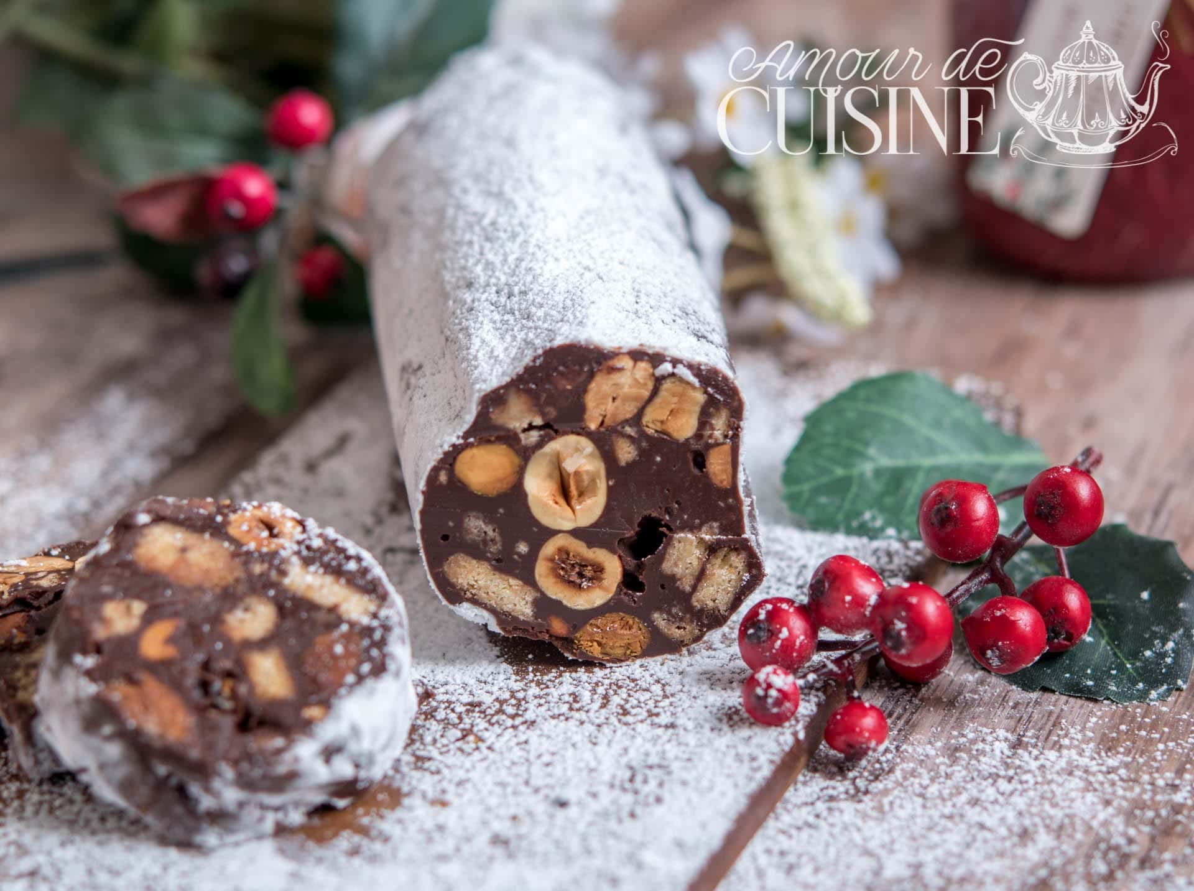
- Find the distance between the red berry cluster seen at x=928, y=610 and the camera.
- 26.1 cm
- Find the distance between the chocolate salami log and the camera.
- 26.1 cm
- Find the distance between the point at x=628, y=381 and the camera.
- 26.4 cm
